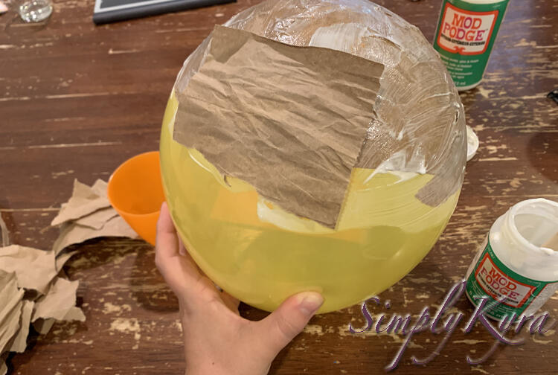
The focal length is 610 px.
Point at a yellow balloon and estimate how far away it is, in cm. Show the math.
Location: (294, 242)
Endpoints: (171, 213), (428, 251)
Span in pixels = √((428 - 171)² + (251 - 213)²) = 260 px
True span ≈ 18.4 cm
Distance = focal length · true span / span in pixels = 610 · 18.4 / 260 = 43.2 cm
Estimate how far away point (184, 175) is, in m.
0.44
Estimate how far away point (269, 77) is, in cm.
41.8
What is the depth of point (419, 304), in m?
0.58
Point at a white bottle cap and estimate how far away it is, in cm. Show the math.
Location: (472, 143)
Endpoints: (470, 126), (471, 158)
Span in pixels = √((471 - 470)² + (158 - 126)²) = 32 px
True span ≈ 3.6 cm
Distance = focal length · true span / span in pixels = 610 · 3.6 / 32 = 68.6 cm
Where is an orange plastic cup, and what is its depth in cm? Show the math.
Location: (138, 193)
Endpoints: (136, 155), (141, 237)
Span in pixels = √((141 - 136)² + (237 - 155)²) = 82 px
True span ≈ 8.7 cm
Distance = focal length · true span / span in pixels = 610 · 8.7 / 82 = 64.7 cm
